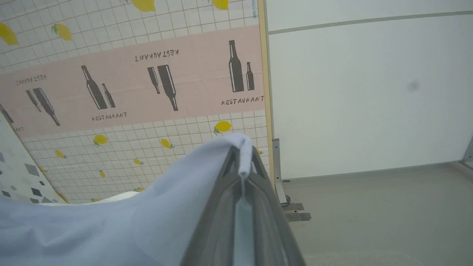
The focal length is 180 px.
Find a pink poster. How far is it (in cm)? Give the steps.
Position in the image: (189, 76)
Edges: (127, 47), (136, 122)
Span in pixels = sqrt((136 - 127)^2 + (122 - 47)^2) = 76 px
Actual span: about 28.7 cm
Distance from the camera = focal length * actual span / span in pixels = 180 * 28.7 / 76 = 68.0 cm
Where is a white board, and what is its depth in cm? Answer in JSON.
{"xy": [371, 79], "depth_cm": 79.3}
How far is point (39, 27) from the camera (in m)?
0.594
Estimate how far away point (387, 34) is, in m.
0.710
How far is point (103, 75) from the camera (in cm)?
66.3
